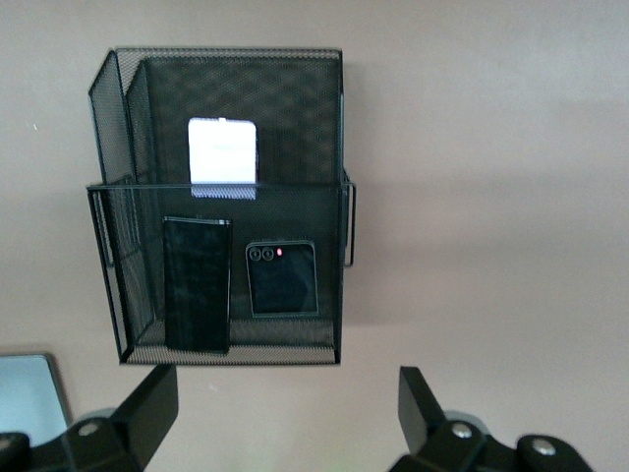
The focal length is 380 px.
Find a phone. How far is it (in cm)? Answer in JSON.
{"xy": [198, 245], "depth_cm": 39.1}
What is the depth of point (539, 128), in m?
0.488
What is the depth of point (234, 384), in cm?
60.4
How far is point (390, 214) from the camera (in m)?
0.522
